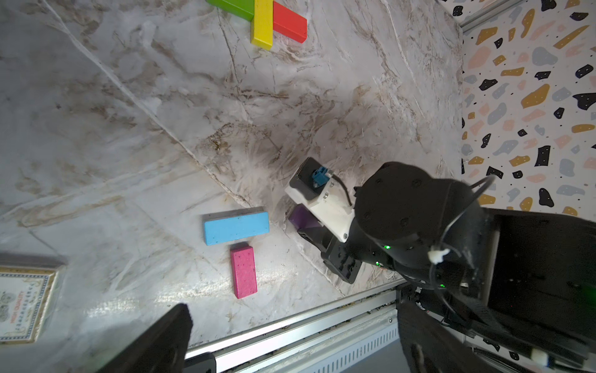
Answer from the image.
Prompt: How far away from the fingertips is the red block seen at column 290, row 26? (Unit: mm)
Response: Around 365 mm

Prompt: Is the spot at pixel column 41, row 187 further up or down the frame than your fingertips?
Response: Up

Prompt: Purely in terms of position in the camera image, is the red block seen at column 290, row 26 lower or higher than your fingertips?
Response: Higher

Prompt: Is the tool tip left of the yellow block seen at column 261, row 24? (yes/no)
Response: No

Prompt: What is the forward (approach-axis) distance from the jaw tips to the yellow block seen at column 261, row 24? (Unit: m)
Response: Around 0.300 m

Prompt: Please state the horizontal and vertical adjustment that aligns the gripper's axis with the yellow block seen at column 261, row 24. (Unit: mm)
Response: 45 mm left; 154 mm up

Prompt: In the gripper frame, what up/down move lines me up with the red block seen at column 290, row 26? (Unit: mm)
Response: 156 mm up

